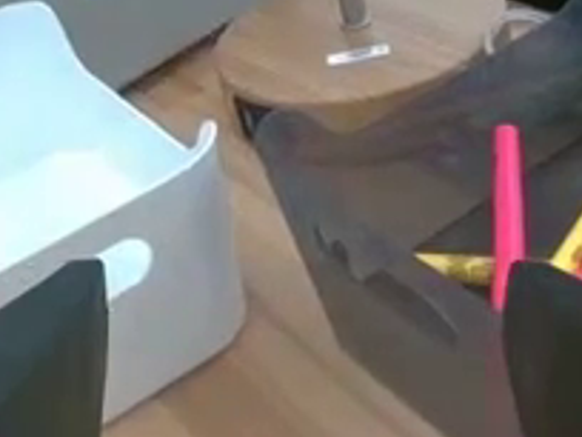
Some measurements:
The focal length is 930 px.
Which is more close to camera, the spot at pixel (58, 412) or the spot at pixel (477, 52)?
The spot at pixel (58, 412)
need distance the spot at pixel (58, 412) to the spot at pixel (477, 52)
Give it in mm.
344 mm
how far apart the spot at pixel (195, 21) and the spot at pixel (38, 215)
Give it in mm.
152 mm
between the spot at pixel (38, 215) and the spot at pixel (212, 415) which is further from camera
The spot at pixel (38, 215)
Would the spot at pixel (49, 112) be farther from the viewpoint than the spot at pixel (195, 21)?
Nope
What distance is there between the spot at pixel (406, 69) and the spot at pixel (49, 112) (mm)?
171 mm
Distance of the spot at pixel (406, 69) from the lens (mm)?
397 mm
